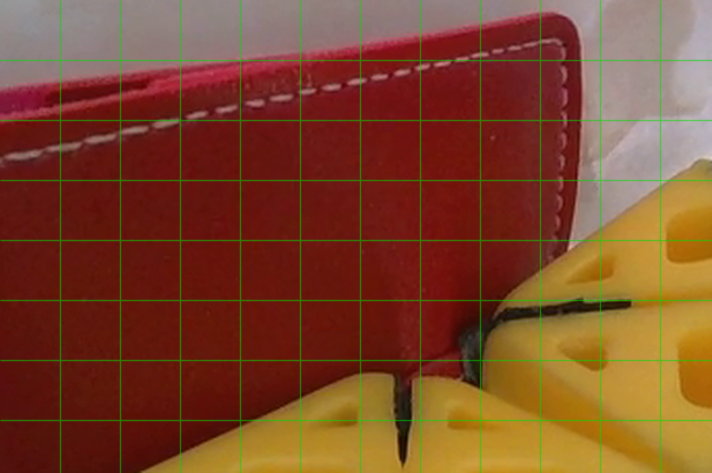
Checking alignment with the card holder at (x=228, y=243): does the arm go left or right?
left
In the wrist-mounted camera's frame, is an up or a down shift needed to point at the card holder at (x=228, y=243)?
up
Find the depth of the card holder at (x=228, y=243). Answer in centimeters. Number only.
7.5
